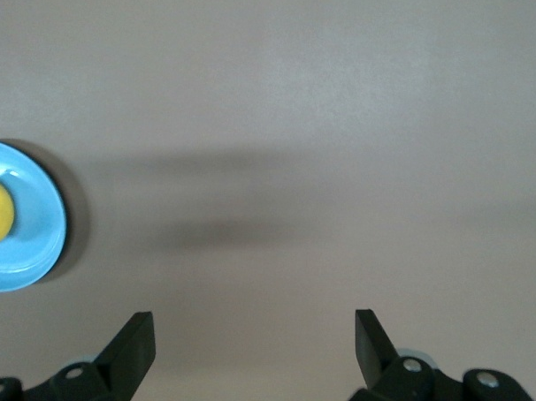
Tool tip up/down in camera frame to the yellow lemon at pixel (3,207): up
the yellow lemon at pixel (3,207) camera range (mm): 413
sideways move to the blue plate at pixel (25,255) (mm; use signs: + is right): -323
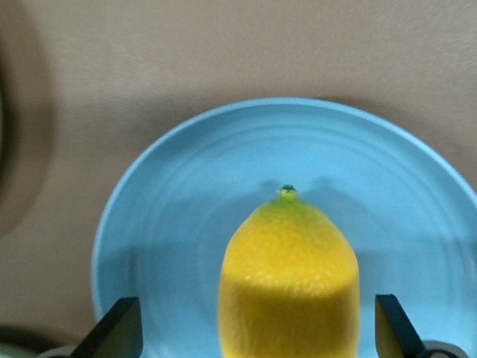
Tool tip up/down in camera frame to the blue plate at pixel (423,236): up
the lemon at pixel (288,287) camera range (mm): 147
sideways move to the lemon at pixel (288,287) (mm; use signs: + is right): 12
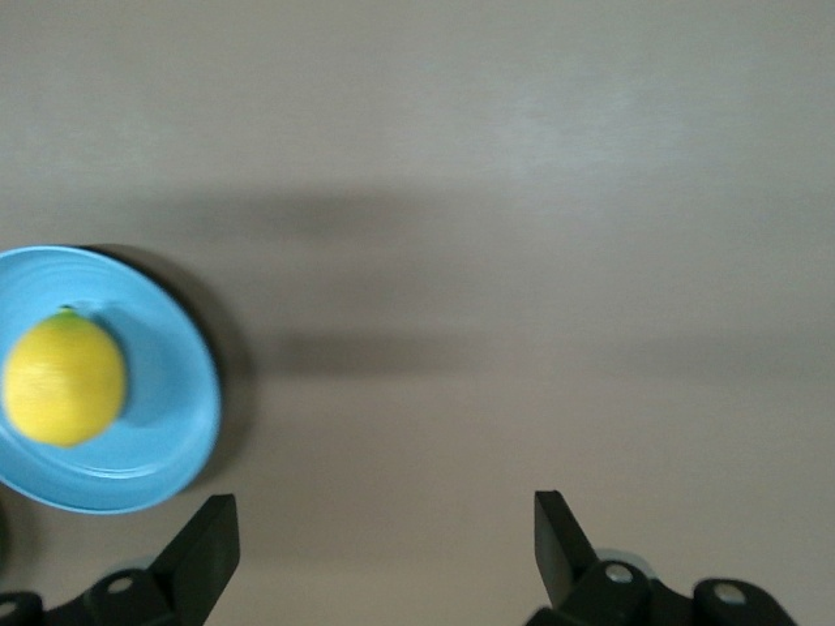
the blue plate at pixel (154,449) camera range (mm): 371
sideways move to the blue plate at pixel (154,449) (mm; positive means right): -184
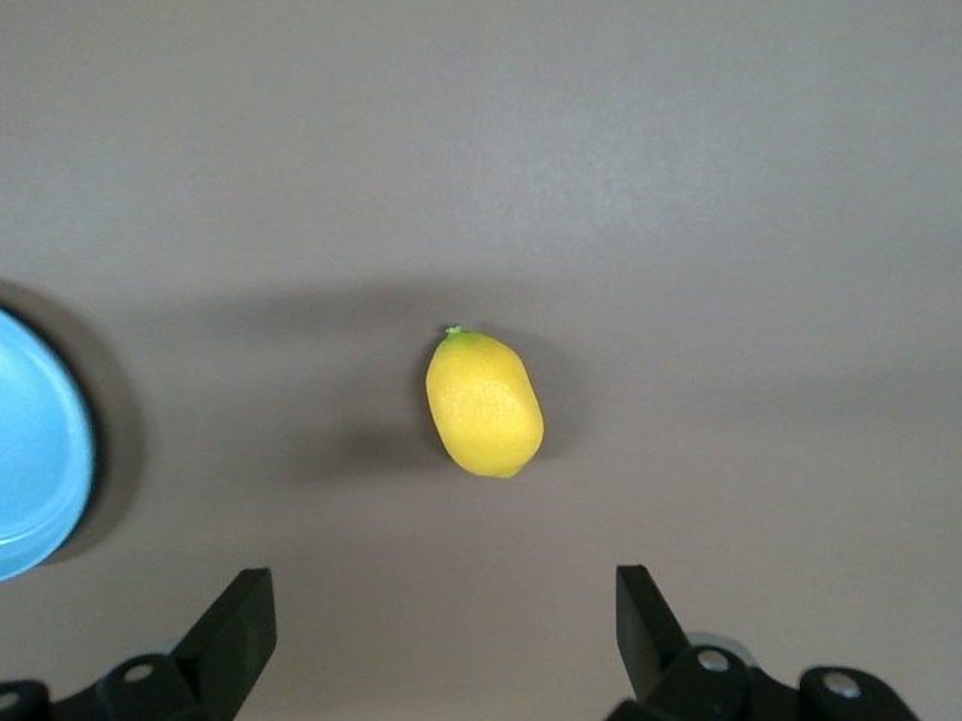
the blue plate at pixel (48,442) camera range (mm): 371
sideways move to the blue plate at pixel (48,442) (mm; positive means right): -268
